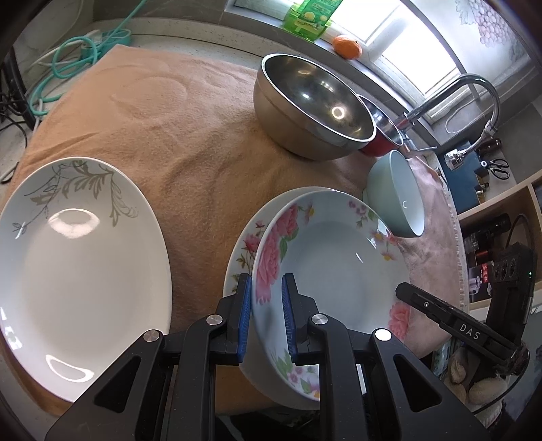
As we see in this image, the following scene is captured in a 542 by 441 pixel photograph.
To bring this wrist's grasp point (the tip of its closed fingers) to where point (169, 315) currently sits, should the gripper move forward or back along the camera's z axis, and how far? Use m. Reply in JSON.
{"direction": "back", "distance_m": 0.024}

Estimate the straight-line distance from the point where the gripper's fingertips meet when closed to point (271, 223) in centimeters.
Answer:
3.6

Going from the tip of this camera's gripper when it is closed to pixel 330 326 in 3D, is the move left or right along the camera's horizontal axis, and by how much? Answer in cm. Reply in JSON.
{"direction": "right", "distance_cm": 2.5}

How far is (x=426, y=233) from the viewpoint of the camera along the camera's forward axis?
315mm

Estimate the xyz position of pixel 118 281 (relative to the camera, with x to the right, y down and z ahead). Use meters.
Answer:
(-0.107, 0.040, 0.118)

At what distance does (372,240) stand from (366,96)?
0.447 metres

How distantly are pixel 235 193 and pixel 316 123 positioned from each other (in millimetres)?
92

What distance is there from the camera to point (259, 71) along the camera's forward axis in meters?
0.159

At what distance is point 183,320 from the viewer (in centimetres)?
13.1

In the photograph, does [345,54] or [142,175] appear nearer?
[142,175]

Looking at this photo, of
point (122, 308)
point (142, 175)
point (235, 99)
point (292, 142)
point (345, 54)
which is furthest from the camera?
point (345, 54)

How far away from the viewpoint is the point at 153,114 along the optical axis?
0.171 metres

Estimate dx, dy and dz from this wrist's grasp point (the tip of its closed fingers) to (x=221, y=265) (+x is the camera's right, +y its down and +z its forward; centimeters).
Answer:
(-3.5, -0.4, 2.7)

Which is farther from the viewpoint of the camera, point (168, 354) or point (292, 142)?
point (292, 142)

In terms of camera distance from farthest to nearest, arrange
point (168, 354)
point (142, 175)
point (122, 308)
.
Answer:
point (142, 175) > point (122, 308) > point (168, 354)

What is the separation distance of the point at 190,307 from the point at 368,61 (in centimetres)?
70.6

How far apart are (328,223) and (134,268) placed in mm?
162

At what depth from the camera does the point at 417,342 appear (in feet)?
0.742

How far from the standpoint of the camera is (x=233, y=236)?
17.0 centimetres

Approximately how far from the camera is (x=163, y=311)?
0.356 feet

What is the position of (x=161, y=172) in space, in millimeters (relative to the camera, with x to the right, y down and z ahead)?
(-91, -46, 158)

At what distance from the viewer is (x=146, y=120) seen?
0.165 metres

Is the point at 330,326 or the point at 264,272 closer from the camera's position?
the point at 330,326

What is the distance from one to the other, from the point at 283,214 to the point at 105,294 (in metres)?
0.143

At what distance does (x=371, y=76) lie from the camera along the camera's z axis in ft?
1.327

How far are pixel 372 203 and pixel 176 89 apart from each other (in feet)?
0.873

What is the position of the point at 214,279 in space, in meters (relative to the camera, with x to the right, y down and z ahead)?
(-0.040, 0.041, 0.151)
